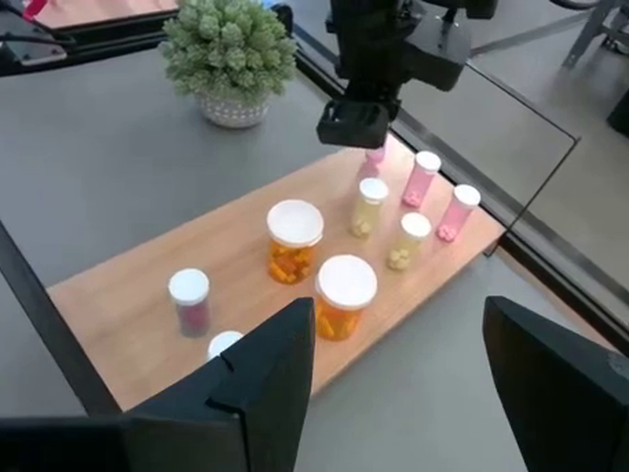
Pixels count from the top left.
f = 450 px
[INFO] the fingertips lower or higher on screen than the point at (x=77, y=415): Higher
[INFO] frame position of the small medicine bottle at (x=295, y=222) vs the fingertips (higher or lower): Higher
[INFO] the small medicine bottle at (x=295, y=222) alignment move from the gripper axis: Left by 69 millimeters; down by 49 millimeters
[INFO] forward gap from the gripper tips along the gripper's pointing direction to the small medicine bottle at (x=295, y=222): 243 millimeters
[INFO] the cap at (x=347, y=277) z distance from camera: 335 millimeters
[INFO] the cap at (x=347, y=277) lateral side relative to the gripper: Left
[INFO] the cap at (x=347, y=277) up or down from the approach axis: Down
